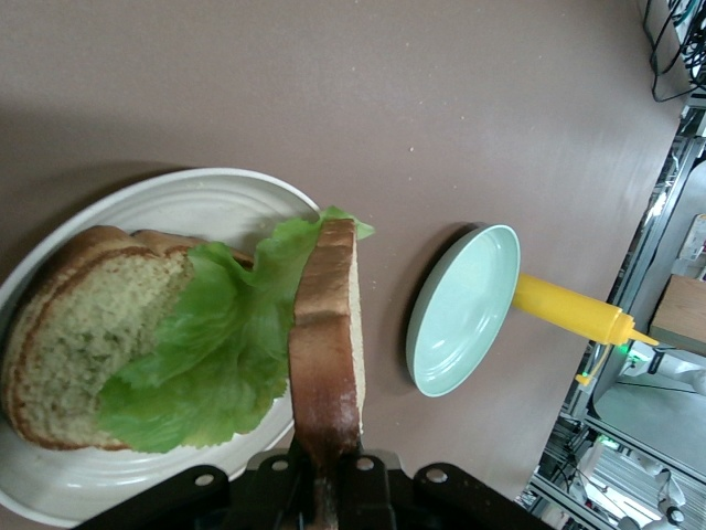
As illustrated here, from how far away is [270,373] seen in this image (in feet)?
0.701

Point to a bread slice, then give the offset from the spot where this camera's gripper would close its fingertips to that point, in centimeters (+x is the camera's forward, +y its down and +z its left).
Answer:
[84,331], offset (1.9, -3.5, 10.8)

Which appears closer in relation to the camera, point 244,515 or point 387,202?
point 244,515

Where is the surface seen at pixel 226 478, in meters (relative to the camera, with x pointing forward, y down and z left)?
(0.114, 0.056, 0.035)

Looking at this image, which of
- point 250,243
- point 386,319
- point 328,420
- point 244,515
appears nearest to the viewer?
point 244,515

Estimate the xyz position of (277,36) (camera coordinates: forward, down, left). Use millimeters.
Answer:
(222, -122, 42)

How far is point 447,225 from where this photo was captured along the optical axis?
419 millimetres

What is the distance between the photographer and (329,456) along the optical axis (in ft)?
0.395

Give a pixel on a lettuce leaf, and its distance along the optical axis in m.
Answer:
(209, 353), 0.203 m

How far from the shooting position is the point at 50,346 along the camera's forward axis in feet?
0.582

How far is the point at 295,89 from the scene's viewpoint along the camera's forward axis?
241 mm

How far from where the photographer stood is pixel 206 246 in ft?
0.667

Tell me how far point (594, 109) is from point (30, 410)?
0.704m

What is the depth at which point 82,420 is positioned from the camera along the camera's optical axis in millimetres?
198

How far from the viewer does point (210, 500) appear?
105mm

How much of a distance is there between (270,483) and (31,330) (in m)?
0.130

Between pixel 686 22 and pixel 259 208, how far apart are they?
38.79 inches

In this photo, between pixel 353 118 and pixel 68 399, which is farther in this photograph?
pixel 353 118

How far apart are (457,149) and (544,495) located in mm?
1437
